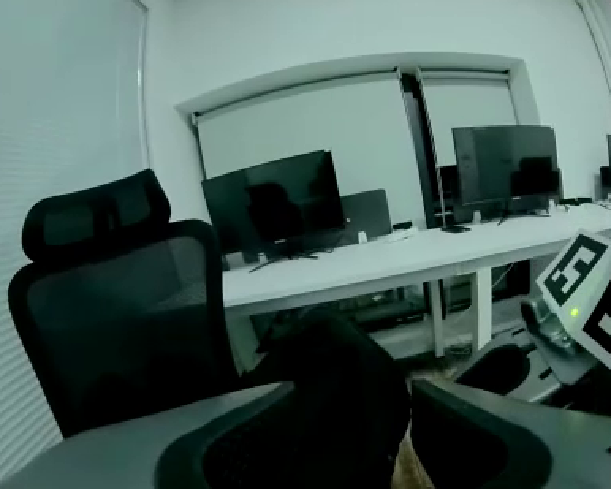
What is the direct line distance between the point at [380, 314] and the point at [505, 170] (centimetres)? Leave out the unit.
139.7
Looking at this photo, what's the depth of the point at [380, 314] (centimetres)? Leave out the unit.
185.1
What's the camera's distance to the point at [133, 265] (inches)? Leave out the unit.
20.5
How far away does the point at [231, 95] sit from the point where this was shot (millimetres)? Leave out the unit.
1426
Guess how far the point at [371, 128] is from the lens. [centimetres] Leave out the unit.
138.0
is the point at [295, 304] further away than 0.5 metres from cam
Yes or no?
Yes.
